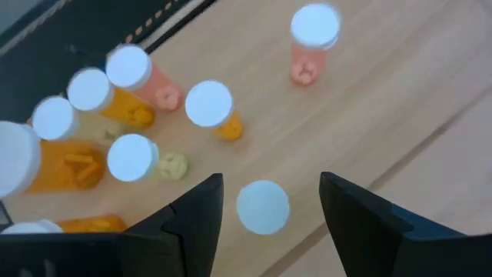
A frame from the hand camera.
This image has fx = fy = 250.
(1) how far left right up down to get on the white cap @ (209,104)
Solution: 1.2in to the left; 1.1in up
(2) Along the tool's pointing axis, how far past the tip is the white cap @ (209,104)?
Solution: 1.5in
